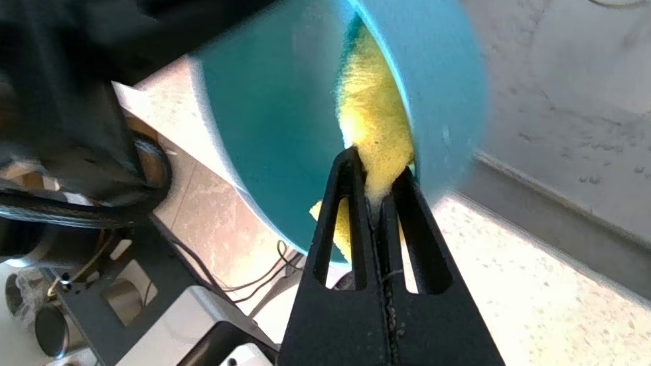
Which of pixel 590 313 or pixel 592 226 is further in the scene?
pixel 592 226

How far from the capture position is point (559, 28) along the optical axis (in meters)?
0.49

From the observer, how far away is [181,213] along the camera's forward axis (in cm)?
171.2

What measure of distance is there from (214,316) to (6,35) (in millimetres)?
398

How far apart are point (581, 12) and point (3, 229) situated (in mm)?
649

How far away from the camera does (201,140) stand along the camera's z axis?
0.45 metres

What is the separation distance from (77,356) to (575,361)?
235.4 cm

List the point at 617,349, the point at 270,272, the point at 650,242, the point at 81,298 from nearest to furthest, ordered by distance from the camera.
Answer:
1. the point at 617,349
2. the point at 650,242
3. the point at 81,298
4. the point at 270,272

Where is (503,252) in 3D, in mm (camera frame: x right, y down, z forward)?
(133, 53, 319)

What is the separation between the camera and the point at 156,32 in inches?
5.30

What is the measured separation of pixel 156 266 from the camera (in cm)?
50.5

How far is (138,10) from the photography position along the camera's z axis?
0.13m

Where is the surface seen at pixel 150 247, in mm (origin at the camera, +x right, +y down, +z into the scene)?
(-211, 78, 514)

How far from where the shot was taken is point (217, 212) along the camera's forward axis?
1.64 metres

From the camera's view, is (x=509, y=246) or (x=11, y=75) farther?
(x=509, y=246)

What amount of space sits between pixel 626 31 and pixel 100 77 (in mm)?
530

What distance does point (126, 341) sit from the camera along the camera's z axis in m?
0.49

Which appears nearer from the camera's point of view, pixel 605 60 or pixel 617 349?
pixel 617 349

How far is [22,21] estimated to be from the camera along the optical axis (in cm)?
11.7

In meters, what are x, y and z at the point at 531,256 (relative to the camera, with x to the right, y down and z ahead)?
(0.151, 0.054, 0.310)

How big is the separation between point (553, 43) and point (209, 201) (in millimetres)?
1390

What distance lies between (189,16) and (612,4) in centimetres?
50.6

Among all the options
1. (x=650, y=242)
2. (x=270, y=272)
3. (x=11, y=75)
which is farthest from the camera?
(x=270, y=272)
